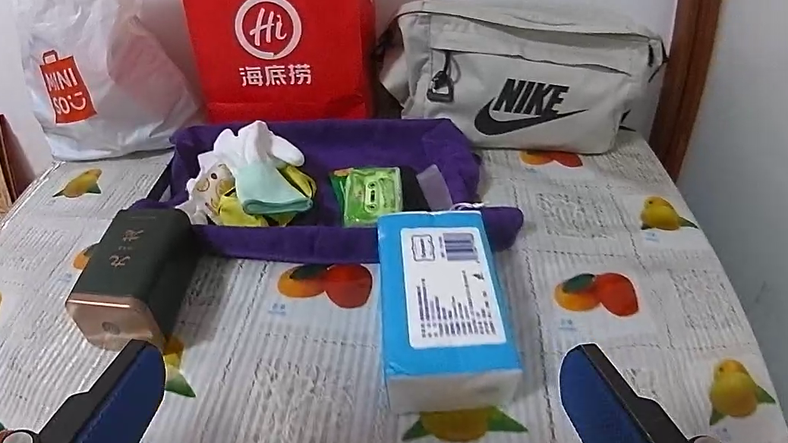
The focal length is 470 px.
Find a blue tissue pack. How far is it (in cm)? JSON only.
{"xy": [449, 340], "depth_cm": 29.2}
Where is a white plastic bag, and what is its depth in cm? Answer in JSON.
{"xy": [107, 93], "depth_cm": 51.6}
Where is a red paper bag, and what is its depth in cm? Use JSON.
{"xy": [279, 4], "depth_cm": 51.4}
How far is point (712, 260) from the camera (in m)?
0.403
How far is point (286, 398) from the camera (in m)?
0.323
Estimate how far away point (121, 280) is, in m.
0.336
